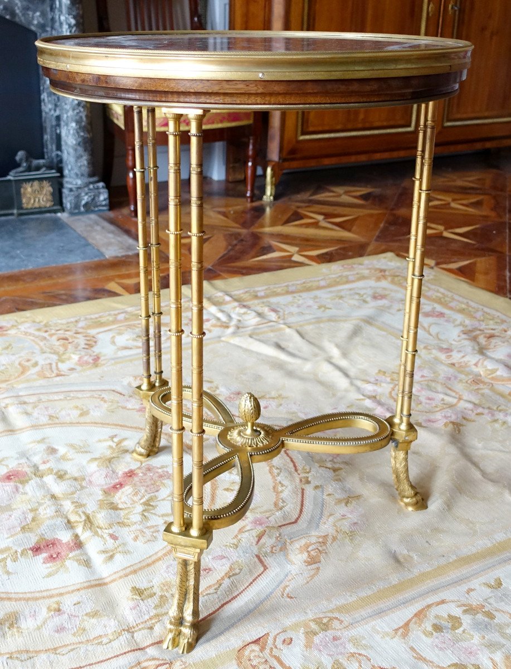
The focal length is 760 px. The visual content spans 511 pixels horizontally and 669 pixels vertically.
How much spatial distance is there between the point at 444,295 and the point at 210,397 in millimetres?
1152

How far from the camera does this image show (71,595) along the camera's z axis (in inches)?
42.4

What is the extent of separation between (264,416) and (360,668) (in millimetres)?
673

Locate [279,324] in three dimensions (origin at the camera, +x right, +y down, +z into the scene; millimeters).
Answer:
(65, -28, 2055)

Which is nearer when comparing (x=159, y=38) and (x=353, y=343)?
(x=159, y=38)

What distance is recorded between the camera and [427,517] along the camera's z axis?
4.16ft

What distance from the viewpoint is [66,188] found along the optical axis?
3051 millimetres

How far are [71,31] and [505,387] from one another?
6.79ft

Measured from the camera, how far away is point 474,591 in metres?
1.09

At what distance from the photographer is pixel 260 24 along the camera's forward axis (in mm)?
3193

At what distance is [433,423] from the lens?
1565mm

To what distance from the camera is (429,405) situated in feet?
5.38

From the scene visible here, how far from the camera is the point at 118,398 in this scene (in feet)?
5.34

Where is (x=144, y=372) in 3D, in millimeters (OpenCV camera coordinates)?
(-199, 67, 1363)

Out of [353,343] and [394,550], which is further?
[353,343]

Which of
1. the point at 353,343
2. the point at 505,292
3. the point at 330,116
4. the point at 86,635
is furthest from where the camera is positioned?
the point at 330,116

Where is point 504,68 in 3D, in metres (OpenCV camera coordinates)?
(1.23, -1.31, 3.76)

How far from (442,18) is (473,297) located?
5.87 ft

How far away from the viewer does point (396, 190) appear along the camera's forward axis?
139 inches

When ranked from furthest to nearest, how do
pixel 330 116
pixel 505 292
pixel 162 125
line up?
pixel 330 116 > pixel 162 125 > pixel 505 292

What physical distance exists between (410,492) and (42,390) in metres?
0.83

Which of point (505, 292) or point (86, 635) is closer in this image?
point (86, 635)

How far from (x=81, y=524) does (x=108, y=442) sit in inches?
10.0
